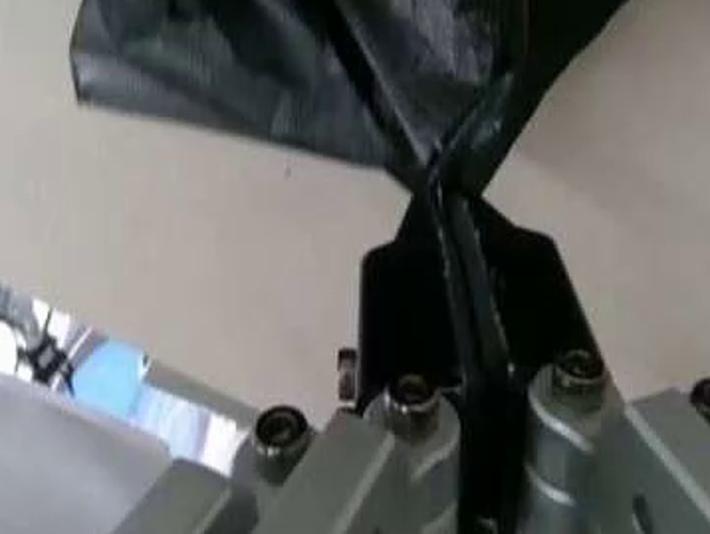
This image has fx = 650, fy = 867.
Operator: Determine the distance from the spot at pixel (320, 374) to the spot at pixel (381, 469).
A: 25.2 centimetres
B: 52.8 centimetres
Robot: B
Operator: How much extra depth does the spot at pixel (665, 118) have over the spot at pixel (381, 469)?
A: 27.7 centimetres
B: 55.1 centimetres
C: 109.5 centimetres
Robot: A
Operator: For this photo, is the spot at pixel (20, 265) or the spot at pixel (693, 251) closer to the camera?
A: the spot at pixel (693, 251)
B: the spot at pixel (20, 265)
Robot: A
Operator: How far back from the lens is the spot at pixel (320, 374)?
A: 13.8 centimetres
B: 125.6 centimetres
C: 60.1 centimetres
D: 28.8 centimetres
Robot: C
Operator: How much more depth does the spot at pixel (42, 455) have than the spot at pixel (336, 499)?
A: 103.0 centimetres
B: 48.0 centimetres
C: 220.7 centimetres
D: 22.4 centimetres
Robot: A
